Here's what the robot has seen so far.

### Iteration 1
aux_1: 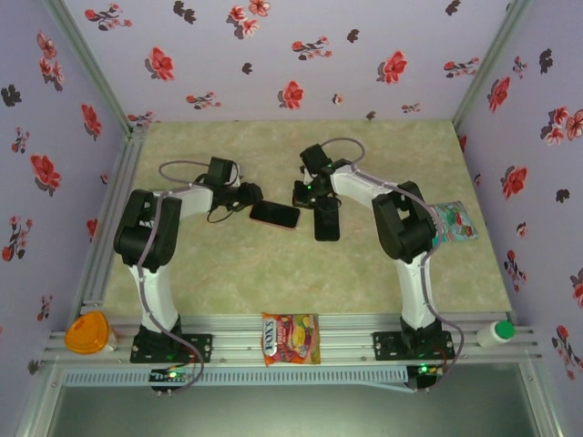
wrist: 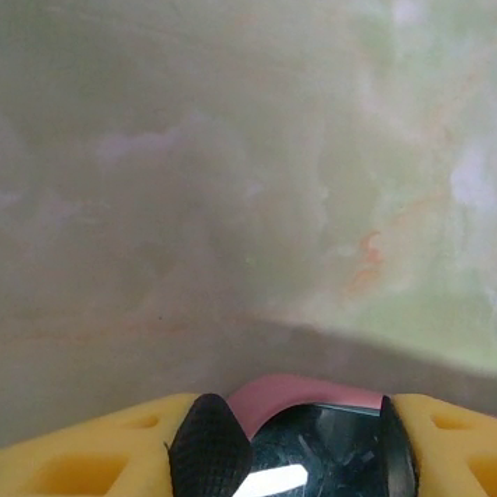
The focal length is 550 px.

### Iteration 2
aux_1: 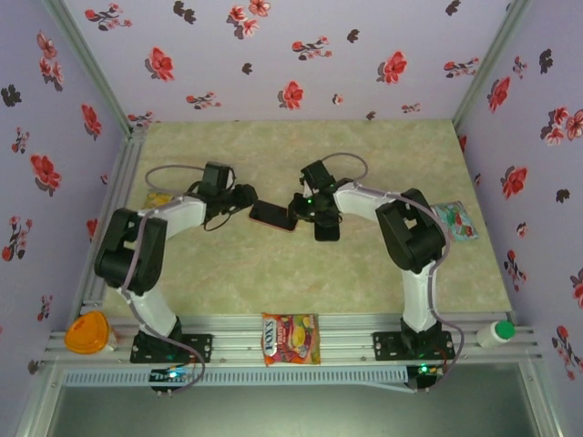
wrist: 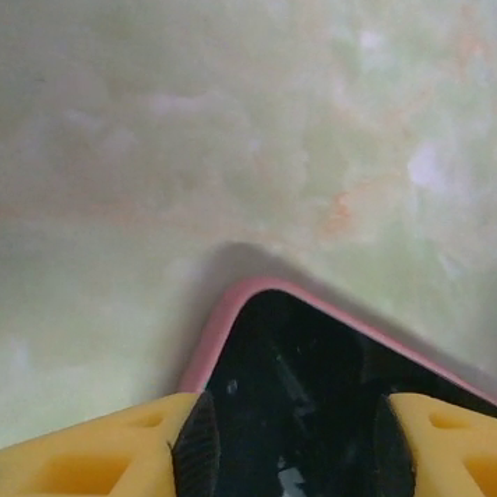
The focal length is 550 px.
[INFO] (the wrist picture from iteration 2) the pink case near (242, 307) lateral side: left
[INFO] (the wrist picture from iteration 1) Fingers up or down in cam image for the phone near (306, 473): down
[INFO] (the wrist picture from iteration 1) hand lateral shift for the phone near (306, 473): 0.2 centimetres right
